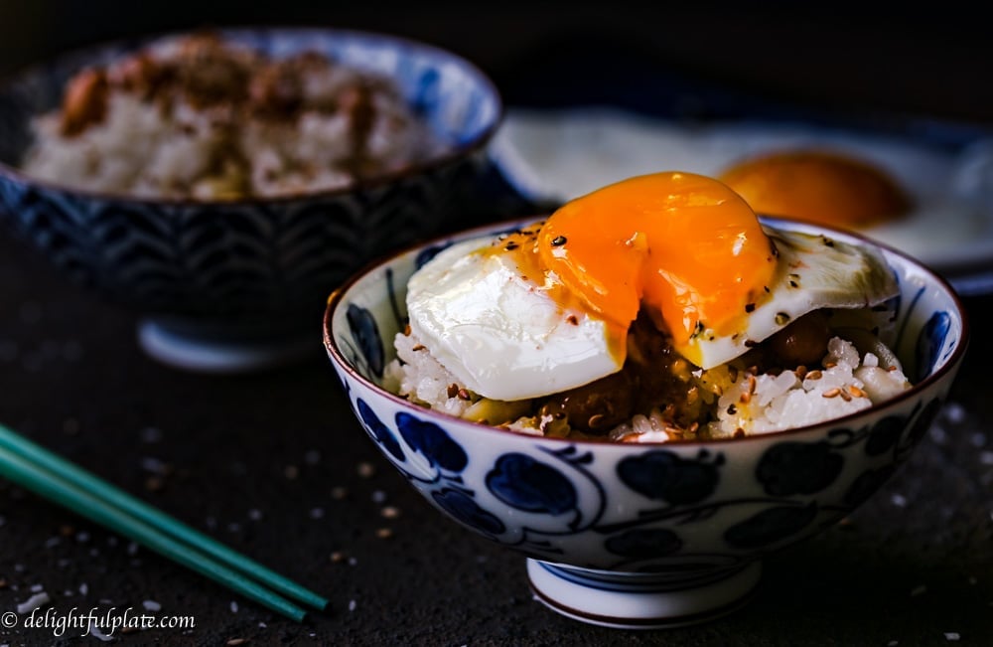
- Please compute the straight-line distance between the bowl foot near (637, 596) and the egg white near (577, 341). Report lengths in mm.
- Around 52 mm.
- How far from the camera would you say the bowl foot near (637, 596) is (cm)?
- Approximately 33.4 cm.
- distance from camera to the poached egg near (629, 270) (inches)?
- 12.7 in.
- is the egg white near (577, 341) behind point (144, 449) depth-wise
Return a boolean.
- False
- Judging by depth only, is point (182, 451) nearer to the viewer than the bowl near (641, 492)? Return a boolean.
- False
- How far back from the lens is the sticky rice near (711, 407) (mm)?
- About 326 mm from the camera.
